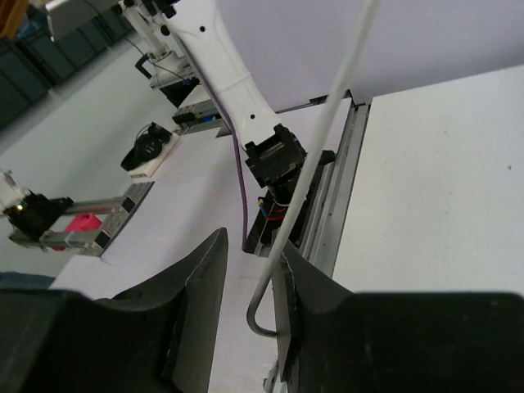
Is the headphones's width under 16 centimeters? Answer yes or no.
yes
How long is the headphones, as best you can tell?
15.4 centimeters
